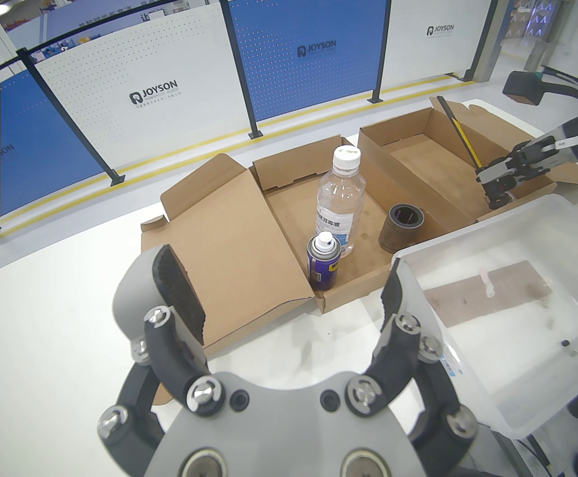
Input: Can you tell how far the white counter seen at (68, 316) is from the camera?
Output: 0.371 m or so.
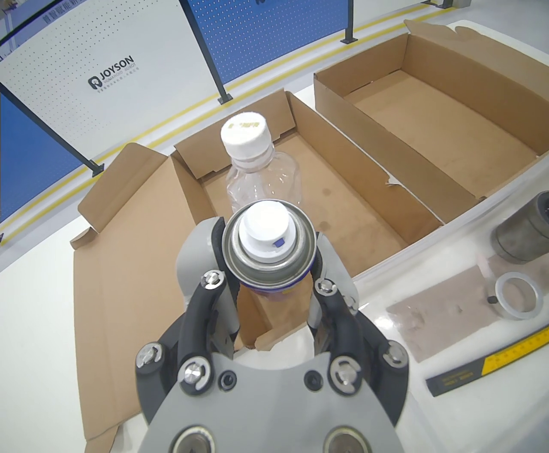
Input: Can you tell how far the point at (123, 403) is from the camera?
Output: 0.227 m or so.
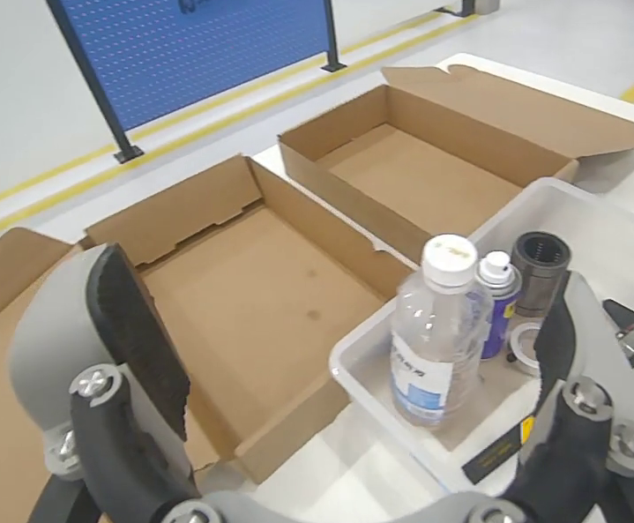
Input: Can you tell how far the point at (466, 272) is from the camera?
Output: 0.226 m or so.
